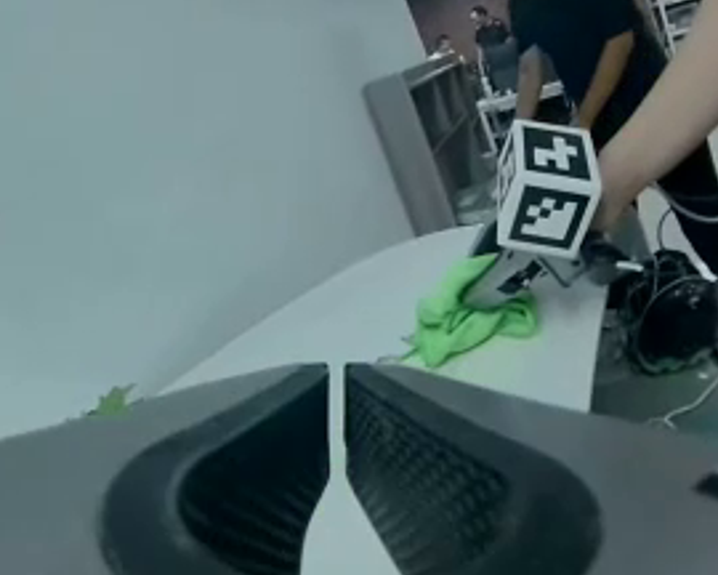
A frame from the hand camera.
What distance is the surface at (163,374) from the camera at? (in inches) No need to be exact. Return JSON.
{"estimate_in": 23}
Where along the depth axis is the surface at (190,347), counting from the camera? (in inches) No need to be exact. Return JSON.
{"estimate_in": 24}
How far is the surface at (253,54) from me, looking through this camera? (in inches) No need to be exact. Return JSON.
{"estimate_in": 29}
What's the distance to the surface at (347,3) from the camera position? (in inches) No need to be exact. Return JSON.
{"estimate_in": 43}
